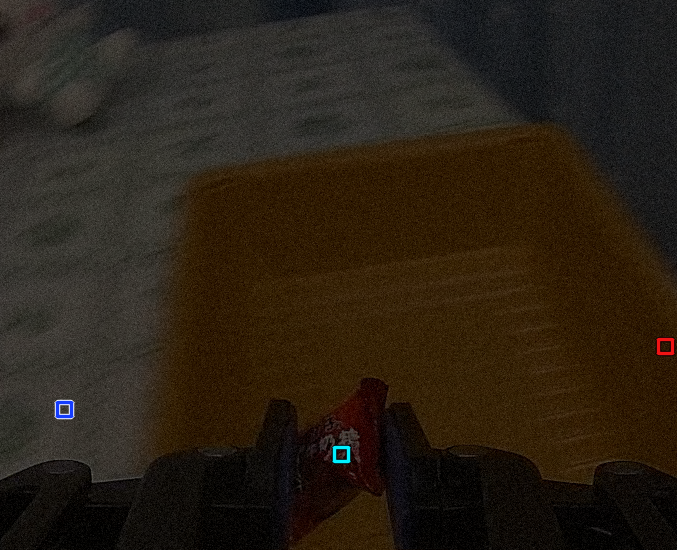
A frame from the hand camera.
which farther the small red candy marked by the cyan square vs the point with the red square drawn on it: The point with the red square drawn on it.
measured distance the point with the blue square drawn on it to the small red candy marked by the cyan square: 26 cm.
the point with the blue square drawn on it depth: 35 cm.
